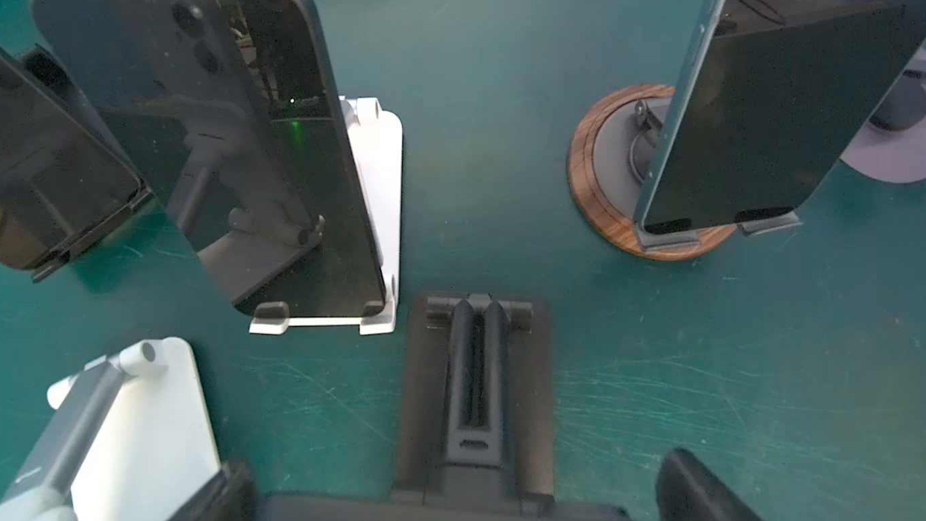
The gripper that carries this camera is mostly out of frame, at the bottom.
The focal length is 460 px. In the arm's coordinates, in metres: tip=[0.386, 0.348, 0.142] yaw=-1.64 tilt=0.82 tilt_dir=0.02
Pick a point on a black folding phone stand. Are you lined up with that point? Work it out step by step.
Black folding phone stand: at (474, 515)
Spot straight below the gripper: (441, 481)
Error right in the image ≈ 0.007 m
Error up in the image ≈ -0.002 m
Image right, in the arm's axes = (cos(yaw), sin(yaw)) = (cos(-1.64), sin(-1.64)) = (-0.069, -0.998)
Image up, in the arm's axes = (-sin(yaw), cos(yaw)) = (0.998, -0.069)
Move = error right · image right + error up · image up = 0.007 · (-0.069, -0.998) + (-0.002) · (0.998, -0.069) = (-0.002, -0.007) m
New position = tip + move = (0.386, 0.348) + (-0.002, -0.007) = (0.384, 0.341) m
Length of the move = √((-0.002)² + (-0.007)²) = 0.007 m
Lined up (within 0.02 m)? 0.007 < 0.02, so yes
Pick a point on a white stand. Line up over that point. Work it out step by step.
White stand: at (374, 129)
Spot straight below the gripper: (441, 481)
Error right in the image ≈ -0.047 m
Error up in the image ≈ 0.144 m
Image right, in the arm's axes = (cos(yaw), sin(yaw)) = (cos(-1.64), sin(-1.64)) = (-0.069, -0.998)
Image up, in the arm's axes = (-sin(yaw), cos(yaw)) = (0.998, -0.069)
Move = error right · image right + error up · image up = -0.047 · (-0.069, -0.998) + 0.144 · (0.998, -0.069) = (0.147, 0.037) m
New position = tip + move = (0.386, 0.348) + (0.147, 0.037) = (0.533, 0.385) m
Length of the move = √(0.147² + 0.037²) = 0.152 m
Lined up before the move (within 0.02 m)? 0.152 ≥ 0.02, so no
